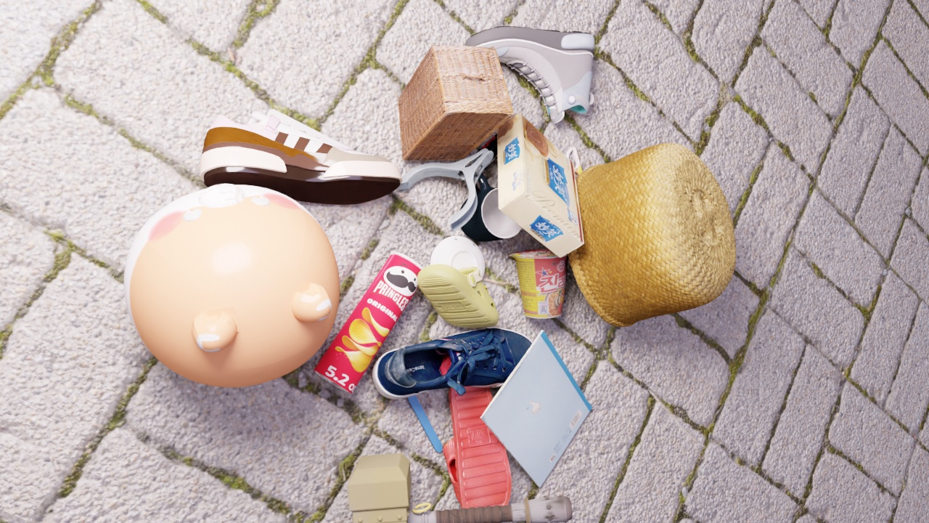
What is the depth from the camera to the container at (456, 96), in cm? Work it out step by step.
Edge pixels: (455, 46), (455, 161)
Physical size across the view ≈ 17.9 cm
Apparent size = 161 - 46 = 115 px
Focal length ≈ 670 px
Distance = focal length * physical size / apparent size = 670 * 17.9 / 115 = 104.3 cm
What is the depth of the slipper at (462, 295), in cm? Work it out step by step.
Edge pixels: (435, 264), (483, 328)
Physical size across the view ≈ 12.9 cm
Apparent size = sqrt((483 - 435)^2 + (328 - 264)^2) = 80 px
Distance = focal length * physical size / apparent size = 670 * 12.9 / 80 = 108.0 cm
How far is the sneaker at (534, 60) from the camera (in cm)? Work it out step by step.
Edge pixels: (465, 43), (594, 43)
Physical size across the view ≈ 23.0 cm
Apparent size = 594 - 465 = 129 px
Distance = focal length * physical size / apparent size = 670 * 23.0 / 129 = 119.5 cm
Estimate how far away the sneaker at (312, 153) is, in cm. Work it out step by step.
Edge pixels: (204, 141), (400, 174)
Physical size across the view ≈ 29.5 cm
Apparent size = sqrt((400 - 204)^2 + (174 - 141)^2) = 199 px
Distance = focal length * physical size / apparent size = 670 * 29.5 / 199 = 99.3 cm
